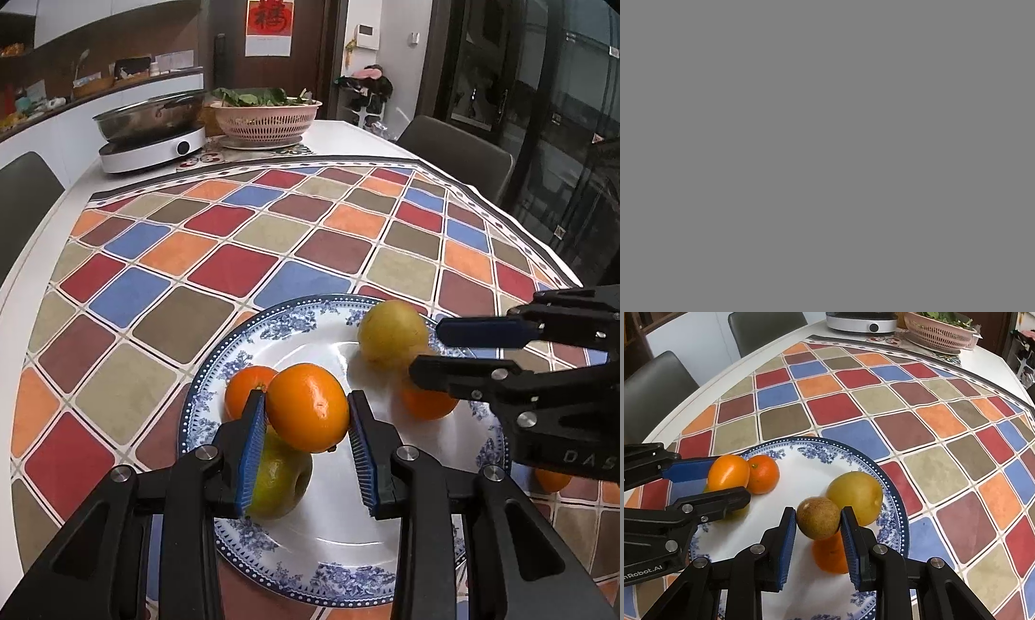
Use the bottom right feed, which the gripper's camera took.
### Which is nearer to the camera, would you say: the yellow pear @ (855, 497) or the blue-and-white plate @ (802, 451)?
The yellow pear

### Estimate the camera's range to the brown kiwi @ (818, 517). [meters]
0.103 m

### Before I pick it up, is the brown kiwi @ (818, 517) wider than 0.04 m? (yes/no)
No

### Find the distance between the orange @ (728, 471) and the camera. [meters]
0.127 m

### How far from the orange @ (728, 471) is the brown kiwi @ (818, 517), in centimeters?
7.2 cm

